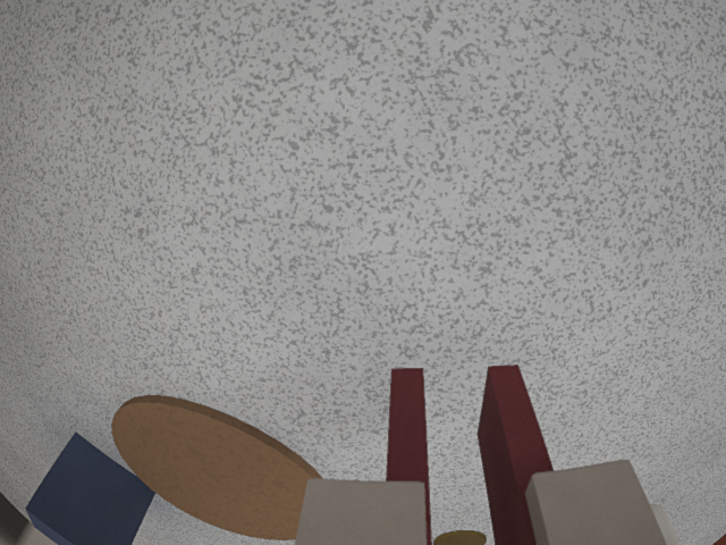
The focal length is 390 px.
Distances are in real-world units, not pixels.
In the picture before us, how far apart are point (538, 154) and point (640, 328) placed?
0.059m

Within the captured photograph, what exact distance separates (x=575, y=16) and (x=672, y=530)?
22.4 cm

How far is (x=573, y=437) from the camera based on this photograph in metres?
0.108

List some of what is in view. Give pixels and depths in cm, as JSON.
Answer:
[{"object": "cube", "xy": [89, 499], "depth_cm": 13.4}, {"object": "coin", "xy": [461, 538], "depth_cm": 14.5}, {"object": "coaster", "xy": [213, 466], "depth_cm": 13.2}]

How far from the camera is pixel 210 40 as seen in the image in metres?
0.068

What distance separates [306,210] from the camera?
8.3cm

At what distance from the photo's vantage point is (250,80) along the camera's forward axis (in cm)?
7.1

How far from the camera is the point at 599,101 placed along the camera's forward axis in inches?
2.49

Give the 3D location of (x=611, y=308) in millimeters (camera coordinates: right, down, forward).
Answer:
(64, 9, 85)

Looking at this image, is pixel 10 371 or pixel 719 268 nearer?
pixel 719 268

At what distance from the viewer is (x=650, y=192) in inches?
2.75

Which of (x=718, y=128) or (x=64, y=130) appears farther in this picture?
(x=64, y=130)

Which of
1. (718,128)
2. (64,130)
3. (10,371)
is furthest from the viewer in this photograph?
(10,371)

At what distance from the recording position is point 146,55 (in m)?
0.070

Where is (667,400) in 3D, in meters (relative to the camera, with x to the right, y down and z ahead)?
(0.103, 0.044, 0.097)

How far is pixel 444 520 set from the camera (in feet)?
0.459

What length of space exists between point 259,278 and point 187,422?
0.225ft

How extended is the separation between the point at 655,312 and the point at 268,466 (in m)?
0.135
